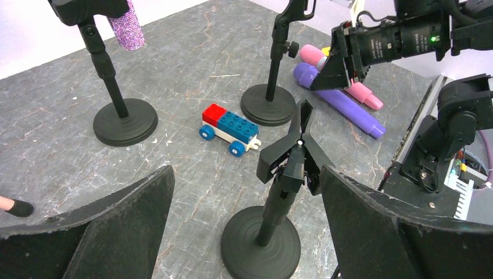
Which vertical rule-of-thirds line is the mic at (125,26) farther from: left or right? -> right
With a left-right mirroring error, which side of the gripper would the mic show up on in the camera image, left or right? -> right
